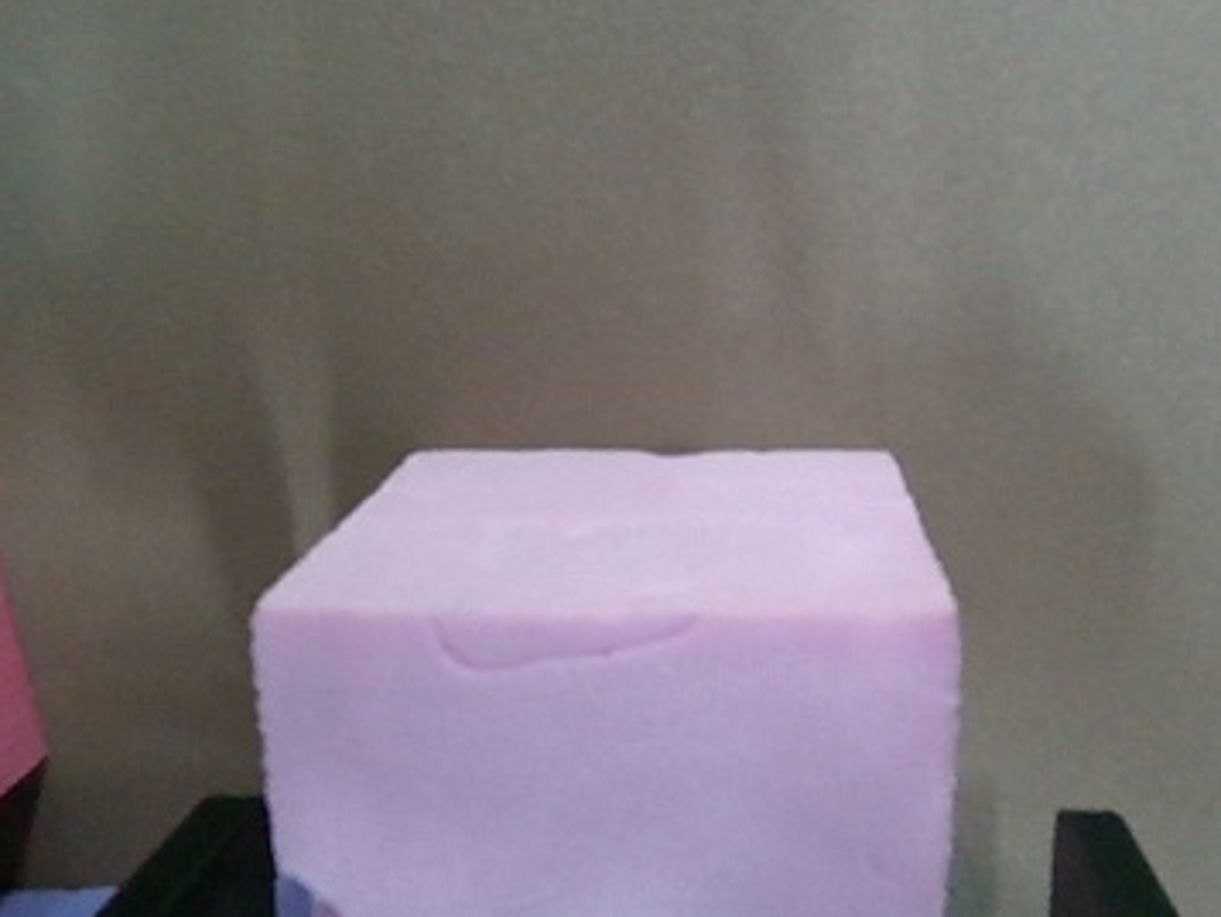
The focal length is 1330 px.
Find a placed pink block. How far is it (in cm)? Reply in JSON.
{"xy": [613, 713], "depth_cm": 11.0}
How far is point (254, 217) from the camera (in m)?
0.166
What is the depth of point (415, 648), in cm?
10.9
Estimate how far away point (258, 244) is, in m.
0.166
